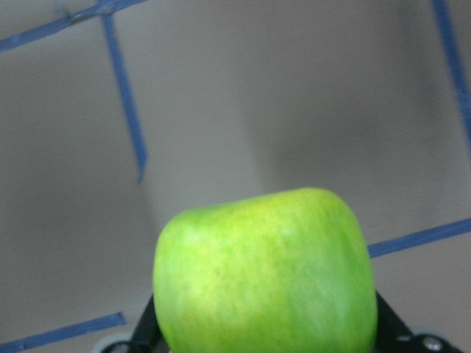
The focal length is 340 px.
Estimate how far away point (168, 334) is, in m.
0.123
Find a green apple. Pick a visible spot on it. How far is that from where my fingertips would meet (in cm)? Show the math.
Where the fingertips would meet: pixel (262, 299), depth ≈ 16.0 cm
Green apple: pixel (267, 273), depth ≈ 11.2 cm
Ahead = object depth − fingertip depth = 11.2 − 16.0 = -4.8 cm
Right of the fingertips ≈ -0.2 cm
Down from the fingertips ≈ -2.6 cm
Total distance = √(ahead² + right² + down²) = √((-4.8)² + (-0.2)² + (-2.6)²) = 5.5 cm
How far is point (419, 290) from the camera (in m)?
0.255
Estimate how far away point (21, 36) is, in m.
0.274
